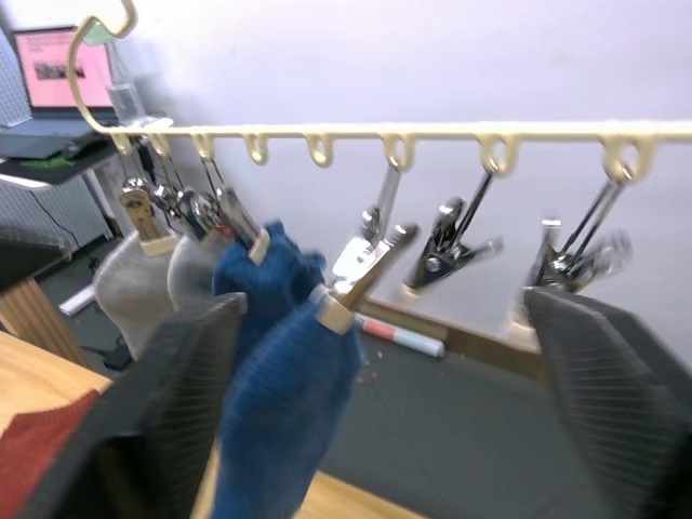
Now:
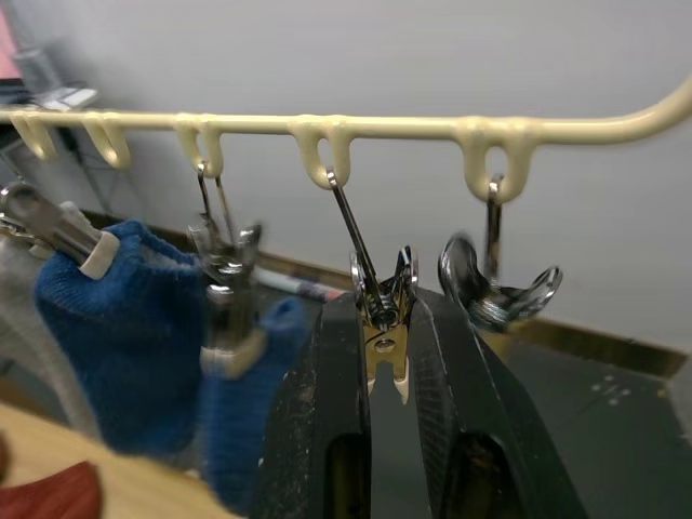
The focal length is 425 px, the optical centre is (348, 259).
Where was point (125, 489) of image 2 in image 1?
hidden
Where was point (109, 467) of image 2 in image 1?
hidden
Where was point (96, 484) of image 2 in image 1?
hidden
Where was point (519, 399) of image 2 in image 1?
on the gripper
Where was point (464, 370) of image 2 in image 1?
on the gripper
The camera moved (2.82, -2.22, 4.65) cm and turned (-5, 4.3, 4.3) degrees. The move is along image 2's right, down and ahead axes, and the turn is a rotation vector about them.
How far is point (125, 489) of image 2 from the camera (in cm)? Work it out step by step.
Same point in image 1: hidden, so can't triangulate
Depth ≈ 30.1 cm
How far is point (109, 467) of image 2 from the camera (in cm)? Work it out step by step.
Same point in image 1: hidden, so can't triangulate
Depth ≈ 31.4 cm
